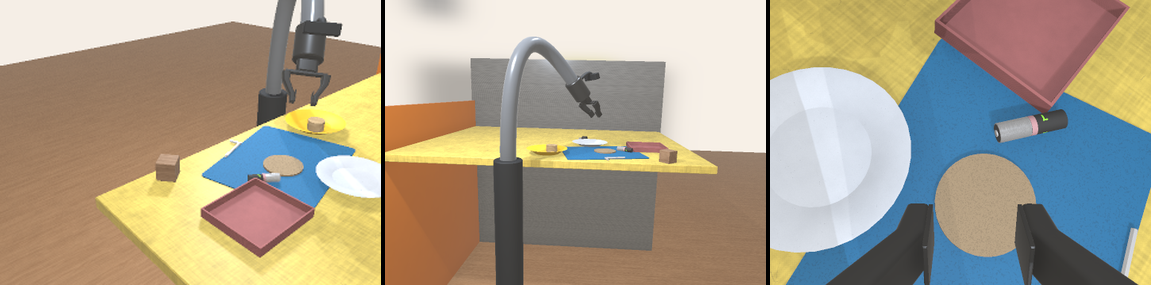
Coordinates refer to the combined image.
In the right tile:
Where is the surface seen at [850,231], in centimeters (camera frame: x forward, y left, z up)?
(24.7, 8.5, -6.9)

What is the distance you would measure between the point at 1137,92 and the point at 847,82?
0.939 feet

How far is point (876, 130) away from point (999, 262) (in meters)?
0.153

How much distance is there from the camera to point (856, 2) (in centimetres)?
33.3

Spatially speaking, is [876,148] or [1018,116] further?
[1018,116]

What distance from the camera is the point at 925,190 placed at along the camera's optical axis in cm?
27.6

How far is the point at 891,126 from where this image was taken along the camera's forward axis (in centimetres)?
27.9

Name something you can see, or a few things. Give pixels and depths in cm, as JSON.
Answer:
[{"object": "coaster", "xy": [982, 203], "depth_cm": 27.4}, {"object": "tray", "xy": [1030, 40], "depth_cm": 33.1}, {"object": "battery", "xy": [1030, 125], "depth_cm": 28.5}, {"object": "plate", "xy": [811, 159], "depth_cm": 27.1}, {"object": "hex key", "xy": [1129, 252], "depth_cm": 27.1}]

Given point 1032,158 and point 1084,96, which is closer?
point 1032,158

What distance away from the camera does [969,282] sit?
257mm

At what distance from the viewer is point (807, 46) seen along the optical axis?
312 mm

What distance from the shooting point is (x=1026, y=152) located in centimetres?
29.6

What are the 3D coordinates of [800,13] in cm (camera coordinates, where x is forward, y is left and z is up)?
(32.2, 16.2, 13.1)

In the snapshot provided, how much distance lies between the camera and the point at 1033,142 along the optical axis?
0.984 feet

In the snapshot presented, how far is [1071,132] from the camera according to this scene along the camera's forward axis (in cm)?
30.7

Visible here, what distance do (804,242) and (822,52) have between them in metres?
0.179

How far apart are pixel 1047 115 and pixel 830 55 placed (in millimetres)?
215
